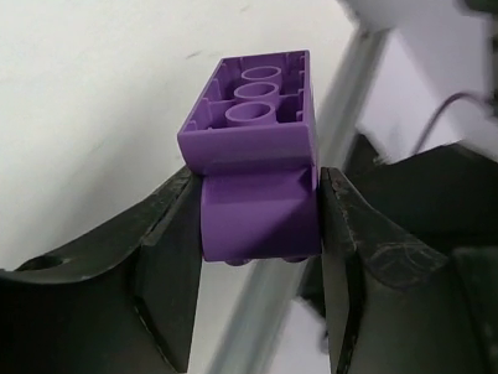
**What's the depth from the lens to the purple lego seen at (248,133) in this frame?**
117 millimetres.

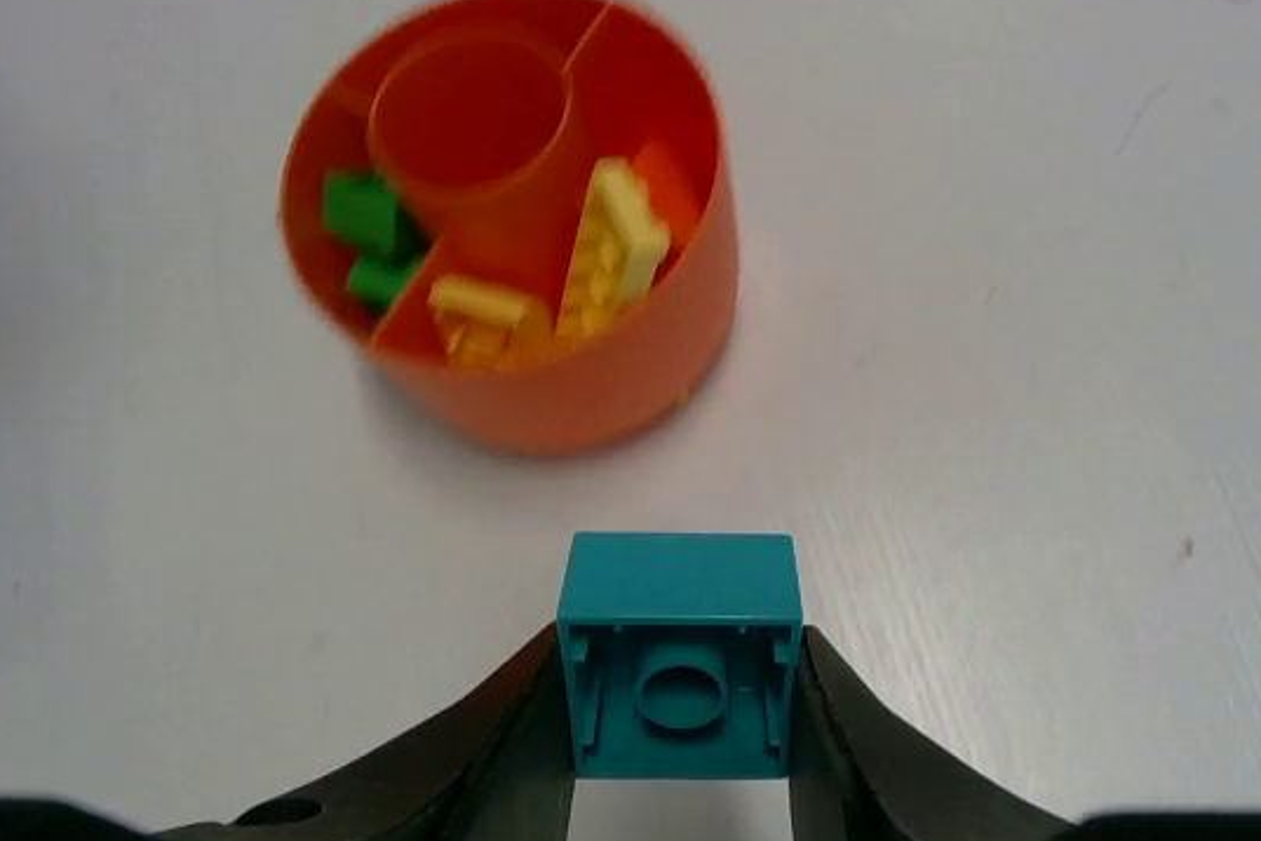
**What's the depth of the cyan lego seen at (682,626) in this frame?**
122 millimetres.

